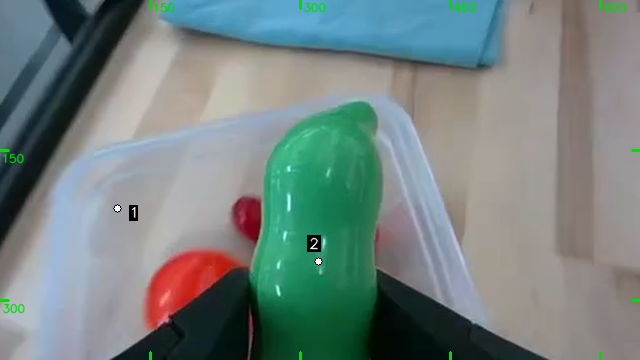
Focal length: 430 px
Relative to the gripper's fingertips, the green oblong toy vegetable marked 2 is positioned 0.0 centimeters to the right, 1.6 centimeters up and 1.8 centimeters back.
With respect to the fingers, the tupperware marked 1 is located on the left.
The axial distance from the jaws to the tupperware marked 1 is 17.4 centimeters.
